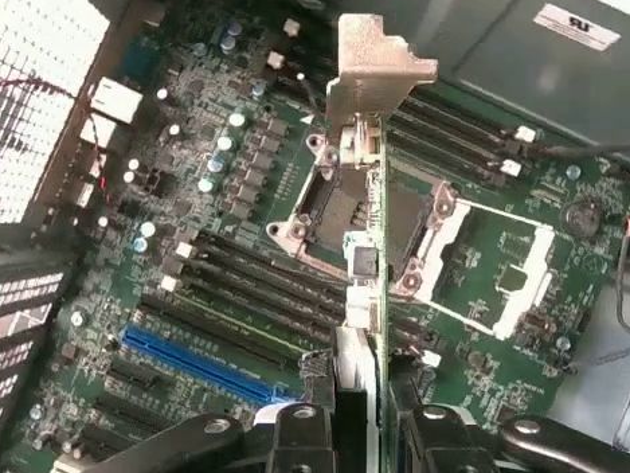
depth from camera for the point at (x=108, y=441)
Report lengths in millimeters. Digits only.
304

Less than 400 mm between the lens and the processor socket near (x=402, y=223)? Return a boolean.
true

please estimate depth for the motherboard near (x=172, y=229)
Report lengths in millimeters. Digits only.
307

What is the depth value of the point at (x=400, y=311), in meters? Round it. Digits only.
0.31

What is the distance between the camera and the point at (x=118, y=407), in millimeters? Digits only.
309

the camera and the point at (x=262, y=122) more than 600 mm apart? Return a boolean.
false

